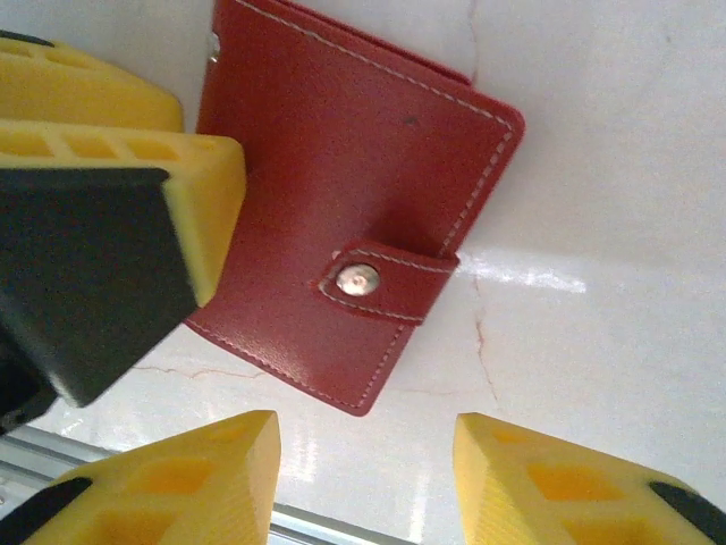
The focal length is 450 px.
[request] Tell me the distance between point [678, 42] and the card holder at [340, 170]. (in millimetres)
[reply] Around 80 mm
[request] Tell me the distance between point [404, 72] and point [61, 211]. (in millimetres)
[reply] Around 76 mm
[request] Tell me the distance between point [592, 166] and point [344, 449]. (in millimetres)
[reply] Around 142 mm
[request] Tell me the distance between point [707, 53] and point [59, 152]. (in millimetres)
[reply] Around 130 mm
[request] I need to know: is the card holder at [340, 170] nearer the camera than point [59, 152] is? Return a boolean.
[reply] False
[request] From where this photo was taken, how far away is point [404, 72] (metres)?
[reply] Around 0.10 m
